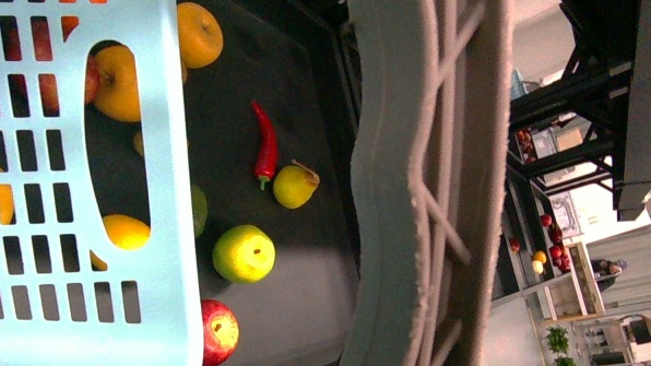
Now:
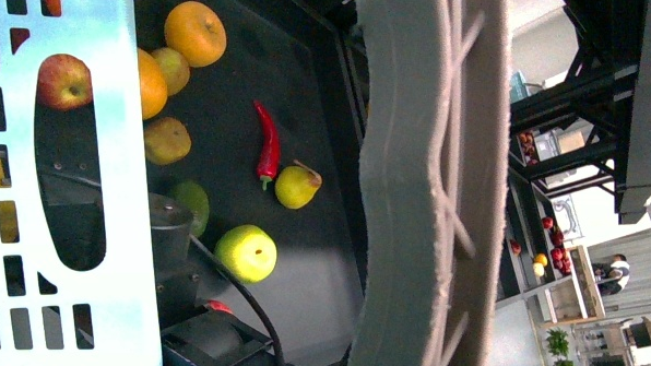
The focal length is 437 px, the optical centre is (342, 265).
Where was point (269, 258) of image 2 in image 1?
[267, 257]
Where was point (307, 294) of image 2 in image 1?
[306, 293]
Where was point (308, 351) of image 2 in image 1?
[308, 350]
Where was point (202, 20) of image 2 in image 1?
[199, 21]
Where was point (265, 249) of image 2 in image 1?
[264, 249]
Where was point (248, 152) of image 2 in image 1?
[246, 152]
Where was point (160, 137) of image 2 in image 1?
hidden
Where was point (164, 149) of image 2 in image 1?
hidden
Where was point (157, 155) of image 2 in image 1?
hidden
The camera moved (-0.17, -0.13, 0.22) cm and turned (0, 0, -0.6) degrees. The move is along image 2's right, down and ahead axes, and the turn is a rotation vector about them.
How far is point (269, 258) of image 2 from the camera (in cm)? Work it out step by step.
In image 1: (267, 257)
Lens distortion: small
With the camera's turn undone = (267, 257) rotated by (0, 0, 0.6) degrees = (267, 256)
Disparity in x = 267 − 269 = -2 px, too small to triangulate
Depth by eye ≈ 60.4 cm
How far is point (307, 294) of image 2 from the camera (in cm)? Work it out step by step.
In image 1: (306, 293)
Lens distortion: small
With the camera's turn undone = (306, 293) rotated by (0, 0, 0.6) degrees = (306, 293)
Disparity in x = 306 − 307 = -1 px, too small to triangulate
Depth by eye ≈ 75.9 cm
